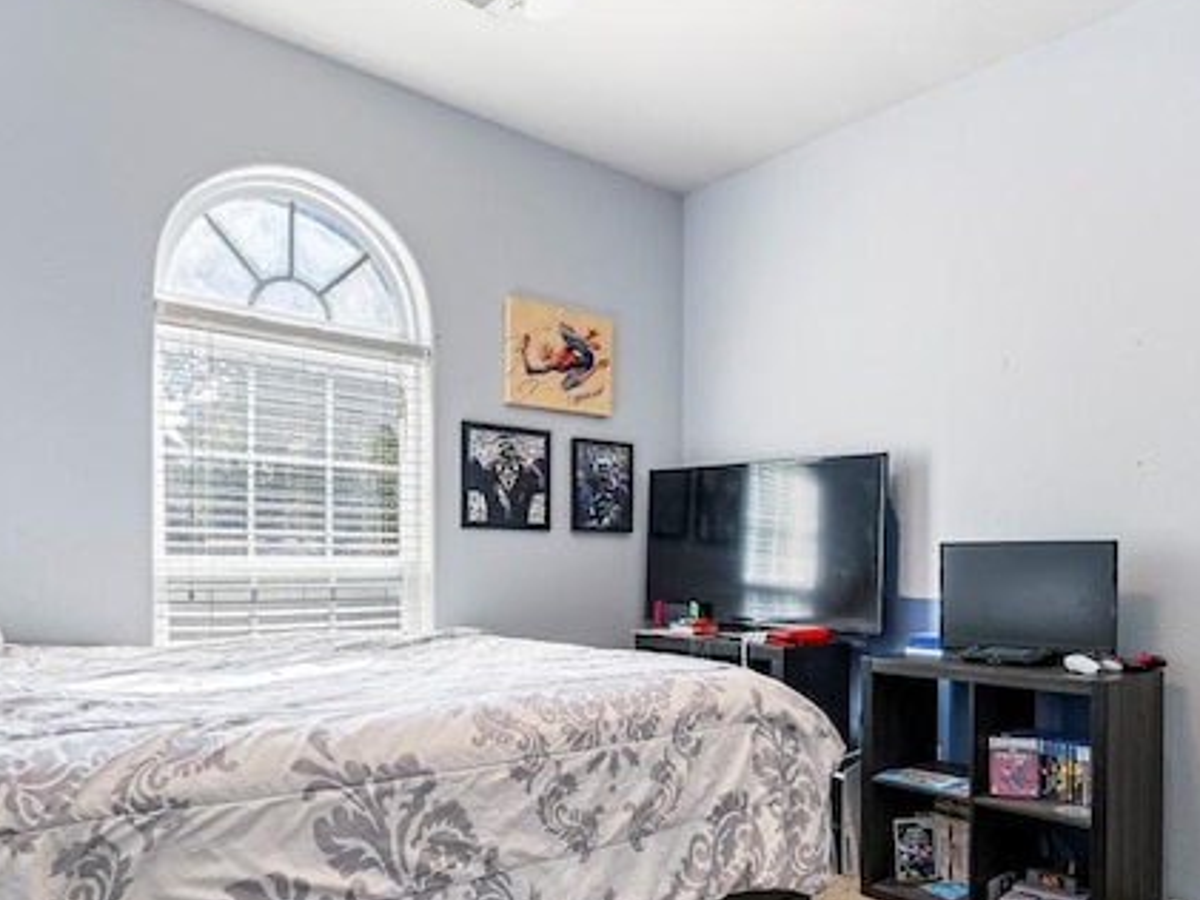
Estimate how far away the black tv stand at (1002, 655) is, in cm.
267.8
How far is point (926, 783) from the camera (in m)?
2.918
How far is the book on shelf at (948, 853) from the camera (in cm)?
291.6
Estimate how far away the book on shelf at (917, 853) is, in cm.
298.6
